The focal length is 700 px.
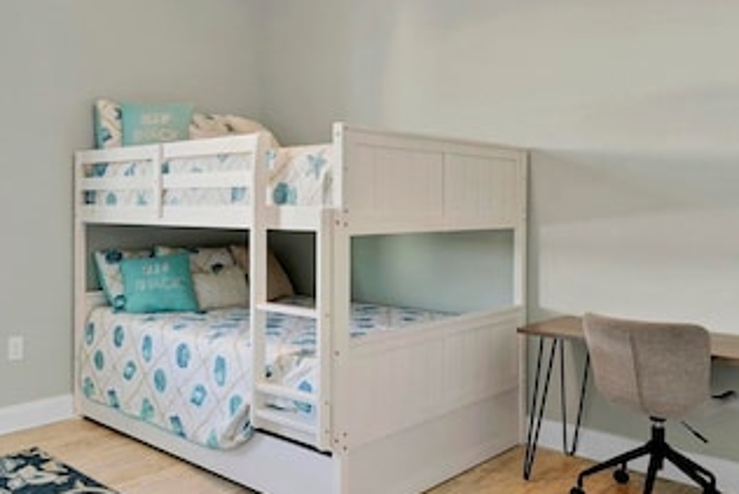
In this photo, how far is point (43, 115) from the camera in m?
3.25

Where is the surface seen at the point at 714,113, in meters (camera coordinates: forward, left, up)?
(2.81, -1.29, 0.51)

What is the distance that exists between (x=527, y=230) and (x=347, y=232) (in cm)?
122

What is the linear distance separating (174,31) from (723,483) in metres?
3.36

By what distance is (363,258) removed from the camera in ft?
12.7

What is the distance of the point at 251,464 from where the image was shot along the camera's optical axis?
2.66 m

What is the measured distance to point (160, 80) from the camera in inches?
148

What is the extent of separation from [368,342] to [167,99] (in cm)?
209

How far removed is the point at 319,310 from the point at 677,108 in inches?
65.0

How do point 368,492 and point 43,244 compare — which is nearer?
point 368,492

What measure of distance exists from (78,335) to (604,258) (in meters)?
2.51

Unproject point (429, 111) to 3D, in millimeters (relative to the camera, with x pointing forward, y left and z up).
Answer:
(3594, -288, 695)

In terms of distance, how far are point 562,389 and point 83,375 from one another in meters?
2.28

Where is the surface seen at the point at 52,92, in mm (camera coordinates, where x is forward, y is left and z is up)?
(3276, 1568, 762)

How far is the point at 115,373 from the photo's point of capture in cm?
322

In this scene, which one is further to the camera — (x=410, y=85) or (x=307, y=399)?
(x=410, y=85)

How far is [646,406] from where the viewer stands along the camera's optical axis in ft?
8.14

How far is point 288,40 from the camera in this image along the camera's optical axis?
13.8 ft

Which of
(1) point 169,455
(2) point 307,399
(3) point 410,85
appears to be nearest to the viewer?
(2) point 307,399

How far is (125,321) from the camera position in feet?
10.5

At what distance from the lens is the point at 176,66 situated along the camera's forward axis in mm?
3856

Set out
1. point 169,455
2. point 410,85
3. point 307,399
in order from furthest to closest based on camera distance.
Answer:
point 410,85 → point 169,455 → point 307,399
